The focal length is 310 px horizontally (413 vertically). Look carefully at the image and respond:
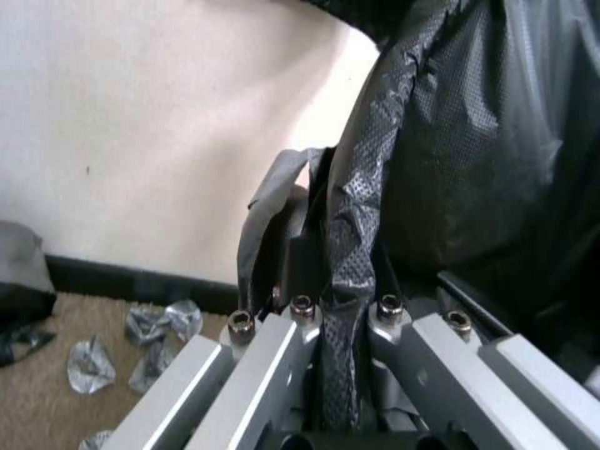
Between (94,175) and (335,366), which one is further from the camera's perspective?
(94,175)

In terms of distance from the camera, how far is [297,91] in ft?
1.204

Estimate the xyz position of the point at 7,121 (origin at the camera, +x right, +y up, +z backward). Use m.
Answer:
(-0.309, 0.081, -0.316)

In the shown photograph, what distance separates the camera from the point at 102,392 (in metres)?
0.384

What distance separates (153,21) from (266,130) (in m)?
0.146

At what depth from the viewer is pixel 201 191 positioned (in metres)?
0.407

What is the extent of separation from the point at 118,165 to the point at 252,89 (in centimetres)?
17.7

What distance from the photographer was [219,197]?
1.369ft

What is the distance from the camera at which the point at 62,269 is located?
1.360ft

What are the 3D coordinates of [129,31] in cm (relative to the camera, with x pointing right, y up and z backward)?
(-17.2, 14.4, -30.0)

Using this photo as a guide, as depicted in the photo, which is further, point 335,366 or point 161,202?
point 161,202

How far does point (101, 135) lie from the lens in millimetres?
343

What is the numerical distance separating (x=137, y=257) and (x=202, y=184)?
0.136 m

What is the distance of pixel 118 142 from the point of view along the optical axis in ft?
1.153

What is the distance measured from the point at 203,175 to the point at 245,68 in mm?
119

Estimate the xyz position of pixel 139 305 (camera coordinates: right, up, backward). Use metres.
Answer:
(-0.253, -0.094, -0.472)

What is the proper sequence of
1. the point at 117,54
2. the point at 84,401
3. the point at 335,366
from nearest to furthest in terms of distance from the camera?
1. the point at 335,366
2. the point at 117,54
3. the point at 84,401

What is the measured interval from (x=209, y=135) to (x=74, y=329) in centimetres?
27.8

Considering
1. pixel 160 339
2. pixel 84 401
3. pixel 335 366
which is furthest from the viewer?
pixel 160 339

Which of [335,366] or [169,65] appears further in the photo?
[169,65]

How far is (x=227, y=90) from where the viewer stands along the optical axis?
1.142ft

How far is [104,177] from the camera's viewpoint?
1.210 ft
